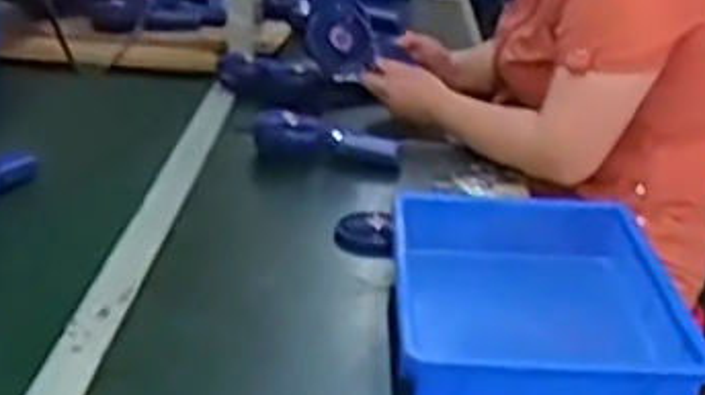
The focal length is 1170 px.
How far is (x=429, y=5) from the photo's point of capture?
94.52 inches

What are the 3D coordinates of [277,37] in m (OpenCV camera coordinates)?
(-0.121, -0.261, 1.962)

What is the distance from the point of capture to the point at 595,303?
1084 millimetres

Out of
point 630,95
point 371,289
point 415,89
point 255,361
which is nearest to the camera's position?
point 255,361

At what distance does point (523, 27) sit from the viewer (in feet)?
4.94

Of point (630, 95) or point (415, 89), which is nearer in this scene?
point (630, 95)

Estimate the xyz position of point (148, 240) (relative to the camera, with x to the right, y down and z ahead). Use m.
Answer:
(-0.199, 0.043, 1.173)

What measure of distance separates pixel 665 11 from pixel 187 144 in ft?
1.94

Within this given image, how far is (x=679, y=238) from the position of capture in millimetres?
1511

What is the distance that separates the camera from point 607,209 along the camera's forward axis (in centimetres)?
115.1

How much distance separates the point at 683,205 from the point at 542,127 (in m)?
0.22

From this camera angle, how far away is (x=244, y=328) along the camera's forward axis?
1.02 metres

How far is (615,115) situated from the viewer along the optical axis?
1.39 metres

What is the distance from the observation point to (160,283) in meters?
1.08

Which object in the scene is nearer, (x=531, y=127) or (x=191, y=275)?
(x=191, y=275)

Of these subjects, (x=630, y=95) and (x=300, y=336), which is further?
(x=630, y=95)

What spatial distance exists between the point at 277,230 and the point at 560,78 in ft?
1.30

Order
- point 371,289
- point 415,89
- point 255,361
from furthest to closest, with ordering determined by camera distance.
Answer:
1. point 415,89
2. point 371,289
3. point 255,361

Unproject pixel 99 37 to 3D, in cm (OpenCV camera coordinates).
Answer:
(-40.2, -25.4, 194.1)

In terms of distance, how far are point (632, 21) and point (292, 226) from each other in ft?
1.51

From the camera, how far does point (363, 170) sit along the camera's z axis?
4.590 feet

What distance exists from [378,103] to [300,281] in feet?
1.79

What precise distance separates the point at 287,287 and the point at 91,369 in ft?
0.76
